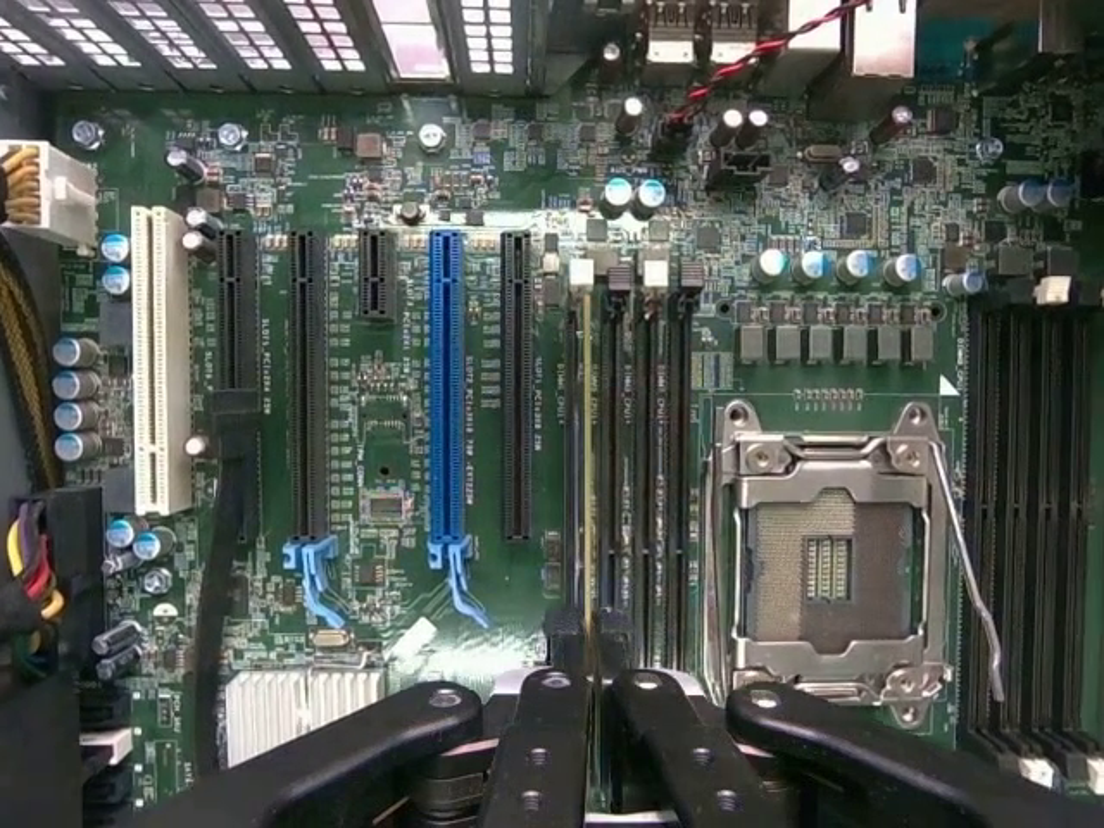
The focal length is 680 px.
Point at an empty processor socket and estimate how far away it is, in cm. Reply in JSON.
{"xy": [828, 544], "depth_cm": 20.9}
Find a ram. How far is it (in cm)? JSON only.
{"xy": [587, 447], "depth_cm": 20.2}
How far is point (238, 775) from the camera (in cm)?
8.1
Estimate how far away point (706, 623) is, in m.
0.209
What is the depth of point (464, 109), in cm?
20.3
